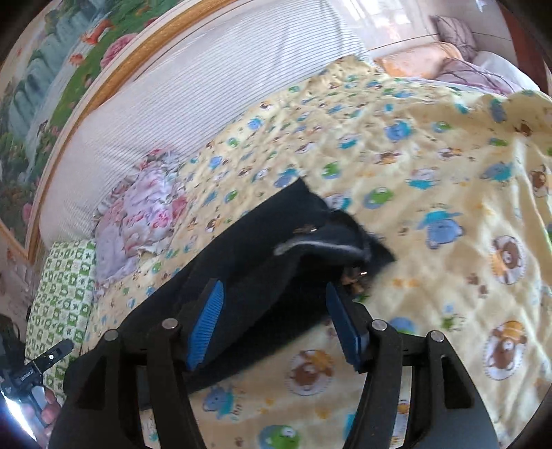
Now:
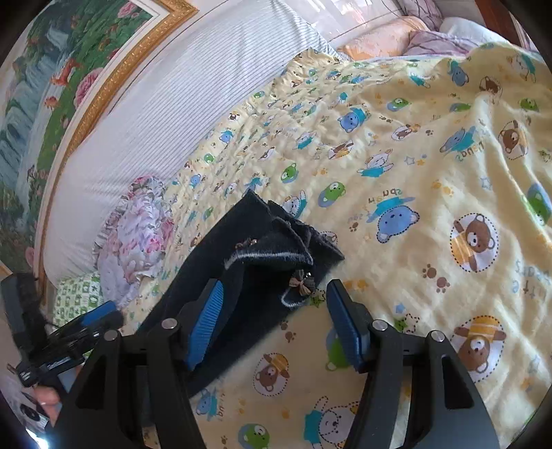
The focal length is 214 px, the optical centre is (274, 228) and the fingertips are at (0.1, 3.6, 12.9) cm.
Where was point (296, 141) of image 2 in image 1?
[339, 141]
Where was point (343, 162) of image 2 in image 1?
[389, 169]
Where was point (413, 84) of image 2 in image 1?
[458, 111]
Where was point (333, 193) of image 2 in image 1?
[380, 197]
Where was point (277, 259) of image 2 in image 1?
[337, 252]
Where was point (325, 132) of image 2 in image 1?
[370, 138]
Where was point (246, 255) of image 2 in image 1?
[308, 242]
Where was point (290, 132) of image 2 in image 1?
[332, 130]
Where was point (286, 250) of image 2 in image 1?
[348, 244]
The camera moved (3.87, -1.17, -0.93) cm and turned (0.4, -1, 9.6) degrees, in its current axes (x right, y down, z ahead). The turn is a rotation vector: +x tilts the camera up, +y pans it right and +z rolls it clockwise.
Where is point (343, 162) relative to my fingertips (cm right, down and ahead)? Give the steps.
In image 1: (389, 169)
Lens distortion: too large to triangulate
Depth by eye ≈ 18.6 cm
Right of the camera ≈ 6.5 cm
Down from the camera ≈ -6.1 cm
Offset = (right, down, depth) − fingertips = (6.5, -6.1, 18.6) − (0.1, 3.6, 12.9) = (6.4, -9.7, 5.7) cm
Between the fingers? no
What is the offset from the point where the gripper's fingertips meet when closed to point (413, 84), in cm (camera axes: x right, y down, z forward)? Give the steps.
In image 1: (458, 111)
Lens distortion: too large to triangulate
Depth by eye ≈ 15.5 cm
Right of the camera ≈ 15.3 cm
Down from the camera ≈ -15.8 cm
Offset = (right, down, depth) − fingertips = (15.3, -15.8, 15.5) − (0.1, 3.6, 12.9) = (15.2, -19.4, 2.6) cm
Between the fingers? no
